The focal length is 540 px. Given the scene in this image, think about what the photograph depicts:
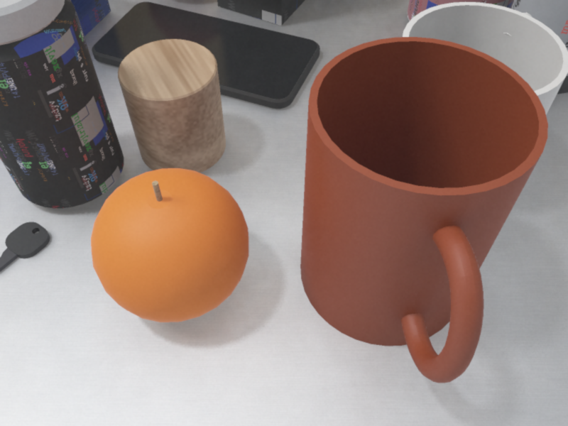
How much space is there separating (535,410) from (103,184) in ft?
0.795

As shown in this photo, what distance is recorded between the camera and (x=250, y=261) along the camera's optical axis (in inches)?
11.11

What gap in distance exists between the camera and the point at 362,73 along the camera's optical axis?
0.223 meters

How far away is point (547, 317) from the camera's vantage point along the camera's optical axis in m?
0.263

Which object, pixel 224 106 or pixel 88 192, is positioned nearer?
pixel 88 192

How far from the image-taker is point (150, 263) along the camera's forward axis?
0.215 meters

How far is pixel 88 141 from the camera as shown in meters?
0.274

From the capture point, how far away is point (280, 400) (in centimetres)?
23.8

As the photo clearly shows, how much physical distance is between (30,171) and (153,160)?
0.218 feet

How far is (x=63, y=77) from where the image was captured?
243 millimetres

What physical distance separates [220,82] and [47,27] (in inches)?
5.62

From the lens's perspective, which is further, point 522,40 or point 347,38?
point 347,38

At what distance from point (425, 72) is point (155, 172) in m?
0.125

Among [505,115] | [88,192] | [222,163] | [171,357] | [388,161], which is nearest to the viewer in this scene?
[505,115]

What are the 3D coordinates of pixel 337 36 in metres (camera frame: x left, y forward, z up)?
(-0.041, 0.407, 0.133)

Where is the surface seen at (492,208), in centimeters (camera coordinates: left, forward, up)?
(-6.9, 17.8, 0.2)

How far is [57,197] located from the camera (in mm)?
289
